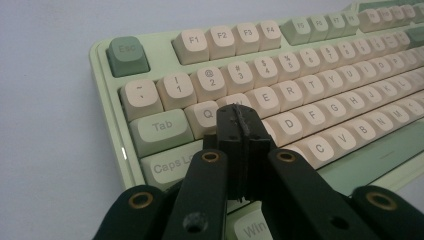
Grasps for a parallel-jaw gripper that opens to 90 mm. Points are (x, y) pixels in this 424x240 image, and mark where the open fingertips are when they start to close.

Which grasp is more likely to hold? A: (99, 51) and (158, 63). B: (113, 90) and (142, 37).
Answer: A

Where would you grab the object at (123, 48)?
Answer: [[88, 67], [162, 51]]

